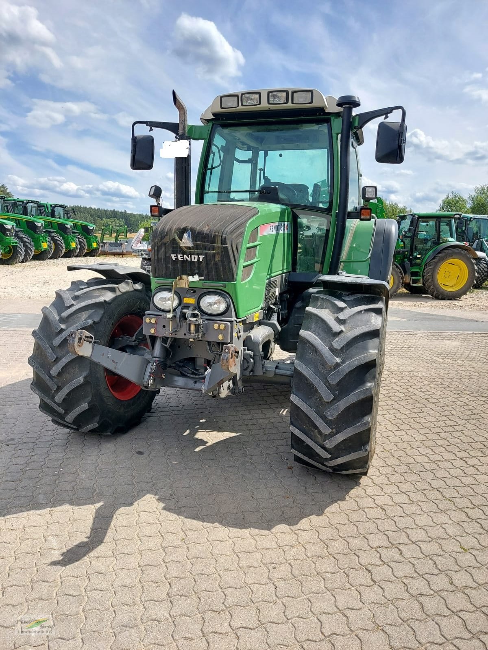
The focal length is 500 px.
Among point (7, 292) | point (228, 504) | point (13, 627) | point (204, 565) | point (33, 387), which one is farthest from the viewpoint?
point (7, 292)

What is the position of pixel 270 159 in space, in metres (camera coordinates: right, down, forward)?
(0.24, -1.51, 4.56)

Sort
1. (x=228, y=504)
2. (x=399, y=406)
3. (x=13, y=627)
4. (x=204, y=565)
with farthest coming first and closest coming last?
(x=399, y=406) > (x=228, y=504) > (x=204, y=565) > (x=13, y=627)

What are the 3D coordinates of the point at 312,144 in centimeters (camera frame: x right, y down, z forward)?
(62, -164, 451)

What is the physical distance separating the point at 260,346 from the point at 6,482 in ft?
6.36

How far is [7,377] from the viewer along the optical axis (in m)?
5.69

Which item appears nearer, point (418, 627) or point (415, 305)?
point (418, 627)

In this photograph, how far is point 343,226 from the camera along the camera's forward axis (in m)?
4.52

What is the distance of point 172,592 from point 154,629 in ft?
0.75

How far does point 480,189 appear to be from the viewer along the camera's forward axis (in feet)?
194

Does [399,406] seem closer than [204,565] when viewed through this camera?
No

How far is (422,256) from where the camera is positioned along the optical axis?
47.7 ft

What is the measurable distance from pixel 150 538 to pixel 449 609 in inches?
60.6

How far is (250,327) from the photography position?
375cm

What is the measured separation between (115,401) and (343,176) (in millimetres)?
2738

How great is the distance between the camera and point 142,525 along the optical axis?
113 inches

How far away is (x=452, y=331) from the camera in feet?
31.0

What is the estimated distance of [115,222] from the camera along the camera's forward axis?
176 ft

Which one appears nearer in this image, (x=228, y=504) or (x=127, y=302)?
(x=228, y=504)

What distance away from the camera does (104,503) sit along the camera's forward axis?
10.1ft

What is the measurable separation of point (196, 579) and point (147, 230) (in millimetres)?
36333

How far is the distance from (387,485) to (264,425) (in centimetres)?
128

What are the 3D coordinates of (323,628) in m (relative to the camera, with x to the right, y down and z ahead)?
(0.34, 1.32, 2.17)
